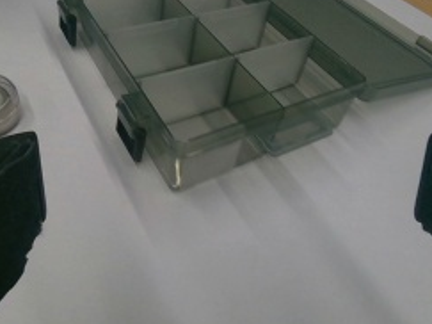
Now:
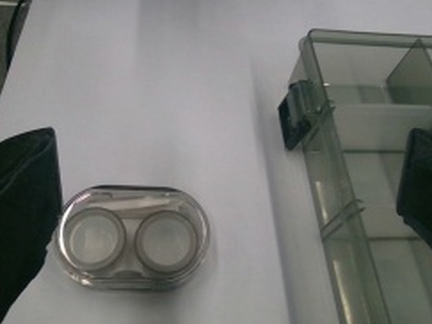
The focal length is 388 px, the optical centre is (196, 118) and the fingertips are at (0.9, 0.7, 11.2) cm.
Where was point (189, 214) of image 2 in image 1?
out of view
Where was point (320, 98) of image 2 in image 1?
out of view
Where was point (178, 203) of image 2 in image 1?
out of view
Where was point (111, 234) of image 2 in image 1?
out of view
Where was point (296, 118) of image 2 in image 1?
[65, 17]
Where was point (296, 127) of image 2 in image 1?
[66, 22]
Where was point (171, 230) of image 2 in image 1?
out of view
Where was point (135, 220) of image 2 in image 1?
out of view
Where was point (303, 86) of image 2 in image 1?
out of view
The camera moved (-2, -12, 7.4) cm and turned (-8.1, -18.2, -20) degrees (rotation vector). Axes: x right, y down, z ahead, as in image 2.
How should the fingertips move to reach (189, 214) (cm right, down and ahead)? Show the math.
Same point in image 1: out of view, so can't triangulate
Depth: about 16.7 cm
Right of the camera = (x - centre x) * depth / focal length = (189 - 196) * 16.7 / 388 = -0.3 cm
Down from the camera = (y - centre y) * depth / focal length = (214 - 118) * 16.7 / 388 = 4.1 cm
Offset = (right, down, depth) - fingertips = (-0.3, 4.1, 16.7) - (0.9, 0.7, 11.2) = (-1.2, 3.4, 5.5) cm
Would the fingertips close on that exact spot? no
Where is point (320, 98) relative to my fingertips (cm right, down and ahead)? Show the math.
Same point in image 1: out of view, so can't triangulate
Depth: about 18.2 cm
Right of the camera = (x - centre x) * depth / focal length = (320 - 196) * 18.2 / 388 = 5.8 cm
Down from the camera = (y - centre y) * depth / focal length = (98 - 118) * 18.2 / 388 = -0.9 cm
Offset = (right, down, depth) - fingertips = (5.8, -0.9, 18.2) - (0.9, 0.7, 11.2) = (4.9, -1.6, 7.0) cm
Would the fingertips close on that exact spot? no
